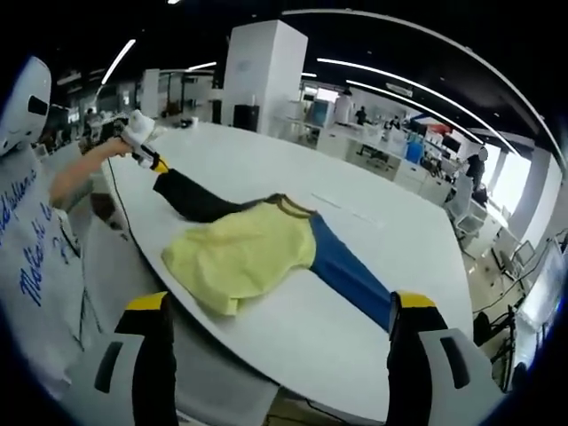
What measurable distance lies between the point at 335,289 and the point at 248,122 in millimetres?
2813

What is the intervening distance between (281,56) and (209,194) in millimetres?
3032

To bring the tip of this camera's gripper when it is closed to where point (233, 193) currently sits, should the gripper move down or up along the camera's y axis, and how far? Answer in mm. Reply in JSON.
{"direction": "up", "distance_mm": 127}

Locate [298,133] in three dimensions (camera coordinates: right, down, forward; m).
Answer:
(0.377, -1.722, 3.766)

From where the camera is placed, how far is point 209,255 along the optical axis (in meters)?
0.397

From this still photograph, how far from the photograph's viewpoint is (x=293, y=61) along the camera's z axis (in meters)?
2.488

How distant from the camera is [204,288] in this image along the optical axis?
0.308 meters

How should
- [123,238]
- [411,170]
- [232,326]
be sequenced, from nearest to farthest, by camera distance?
[232,326], [123,238], [411,170]

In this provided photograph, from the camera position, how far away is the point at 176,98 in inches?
199.22

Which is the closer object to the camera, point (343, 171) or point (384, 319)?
point (384, 319)

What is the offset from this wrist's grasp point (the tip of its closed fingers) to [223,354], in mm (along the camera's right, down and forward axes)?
(-106, 176, 108)

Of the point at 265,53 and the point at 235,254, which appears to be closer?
the point at 235,254

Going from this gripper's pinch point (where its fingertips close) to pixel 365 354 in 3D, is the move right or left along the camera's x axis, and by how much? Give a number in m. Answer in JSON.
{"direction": "right", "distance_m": 0.145}

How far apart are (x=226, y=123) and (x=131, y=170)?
2872mm

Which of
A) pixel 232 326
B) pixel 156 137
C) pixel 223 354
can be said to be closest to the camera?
pixel 223 354

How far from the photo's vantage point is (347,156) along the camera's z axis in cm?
273.3

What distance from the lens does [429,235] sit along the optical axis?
0.601m

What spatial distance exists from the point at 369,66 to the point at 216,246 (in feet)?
18.757

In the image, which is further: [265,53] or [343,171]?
[265,53]

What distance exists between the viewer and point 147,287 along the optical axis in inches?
11.75

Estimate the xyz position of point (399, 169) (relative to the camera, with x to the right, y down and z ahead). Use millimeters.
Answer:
(1486, -550, 1972)

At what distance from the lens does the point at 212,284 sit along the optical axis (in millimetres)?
316

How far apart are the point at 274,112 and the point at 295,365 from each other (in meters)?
3.303

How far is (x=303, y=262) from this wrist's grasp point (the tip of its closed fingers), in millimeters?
295

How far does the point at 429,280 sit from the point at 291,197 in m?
0.547

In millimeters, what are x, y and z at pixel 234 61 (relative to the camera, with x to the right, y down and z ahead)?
(-806, -2655, 2411)

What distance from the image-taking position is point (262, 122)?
2784 mm
